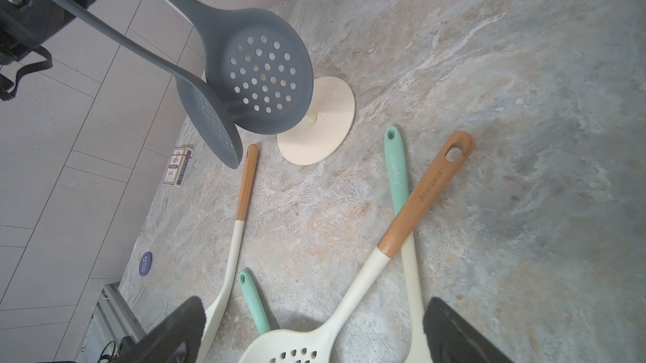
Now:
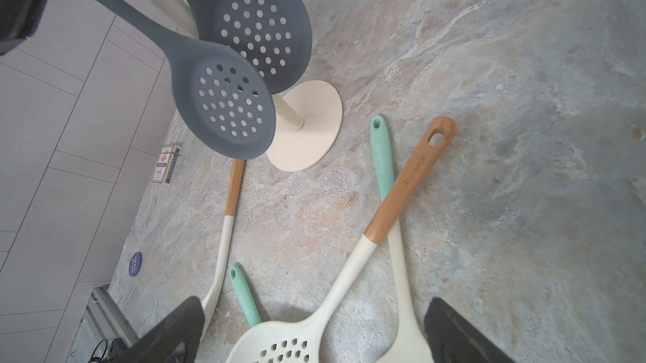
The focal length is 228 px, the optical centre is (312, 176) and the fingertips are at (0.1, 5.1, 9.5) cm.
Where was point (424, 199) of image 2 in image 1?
[439, 213]
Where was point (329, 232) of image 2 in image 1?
[340, 241]
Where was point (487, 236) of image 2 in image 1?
[504, 254]
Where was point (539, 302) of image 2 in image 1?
[560, 325]
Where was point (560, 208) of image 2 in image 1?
[583, 229]
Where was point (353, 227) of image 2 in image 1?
[365, 237]
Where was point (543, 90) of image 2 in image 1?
[566, 107]
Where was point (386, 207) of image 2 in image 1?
[401, 221]
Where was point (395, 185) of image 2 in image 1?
[410, 199]
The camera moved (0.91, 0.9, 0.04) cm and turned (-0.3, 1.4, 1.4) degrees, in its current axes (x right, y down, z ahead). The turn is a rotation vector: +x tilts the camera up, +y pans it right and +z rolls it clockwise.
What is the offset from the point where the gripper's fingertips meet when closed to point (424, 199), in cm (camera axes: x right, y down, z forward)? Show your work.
Same point in image 1: (439, 213)
Lens distortion: small
With the camera's turn undone = (439, 213) rotated by (0.3, -1.4, -1.4) degrees = (433, 208)
Disparity in x = 433 - 424 = 9 px, too small to triangulate
Depth by eye ≈ 23.5 cm
Right of the camera ≈ 11.6 cm
Down from the camera ≈ 2.2 cm
From the fingertips = (right, down, depth) - fingertips = (11.6, 2.2, 23.5) - (0.1, 5.1, 9.5) = (11.5, -2.9, 14.0) cm
Between the fingers? no
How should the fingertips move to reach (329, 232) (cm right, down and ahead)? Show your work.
Same point in image 1: (340, 241)
Lens distortion: small
With the camera's turn undone = (340, 241) rotated by (0.3, -1.4, -1.4) degrees = (336, 239)
Disparity in x = 336 - 329 = 7 px, too small to triangulate
Depth by eye ≈ 28.3 cm
Right of the camera ≈ 2.1 cm
Down from the camera ≈ 6.4 cm
From the fingertips = (right, down, depth) - fingertips = (2.1, 6.4, 28.3) - (0.1, 5.1, 9.5) = (2.0, 1.3, 18.8) cm
Between the fingers? no
